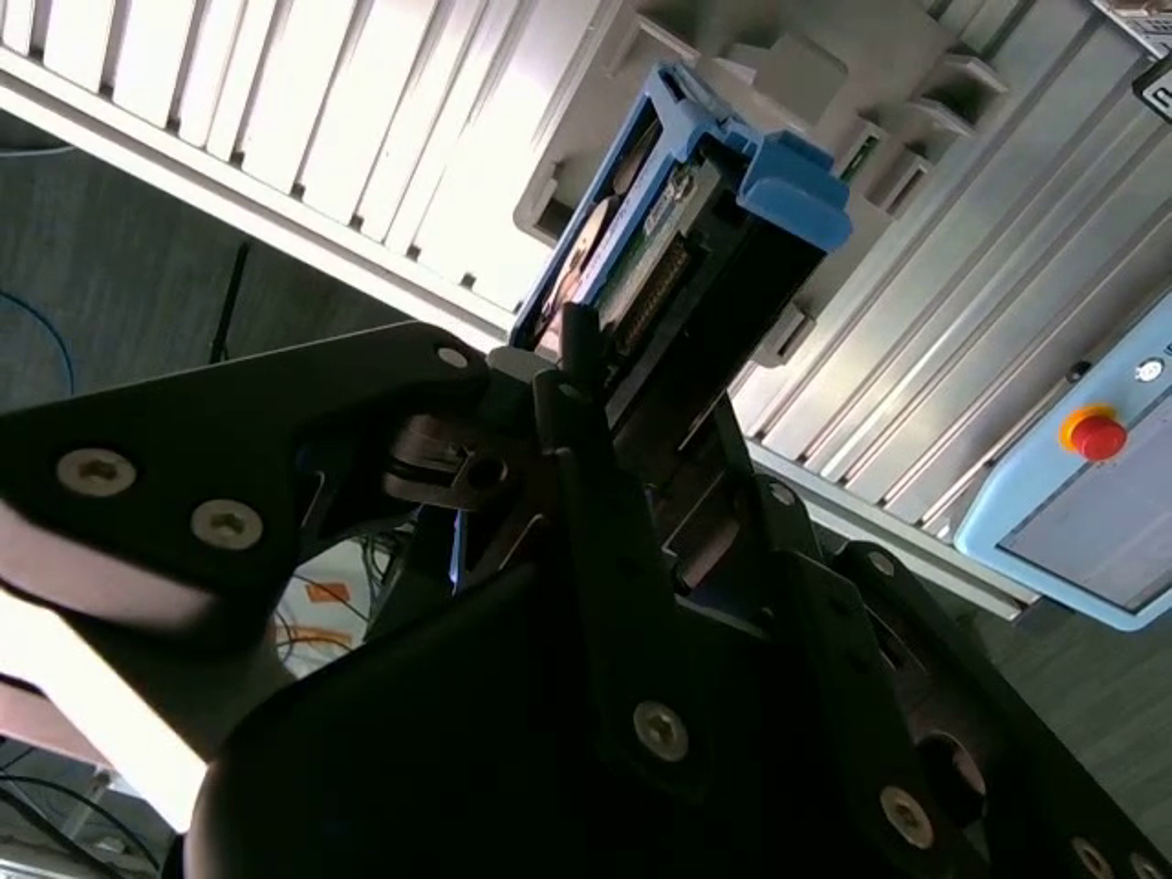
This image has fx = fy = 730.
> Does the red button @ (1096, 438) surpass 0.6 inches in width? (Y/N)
Y.
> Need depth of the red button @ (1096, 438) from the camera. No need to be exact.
Around 18 inches.
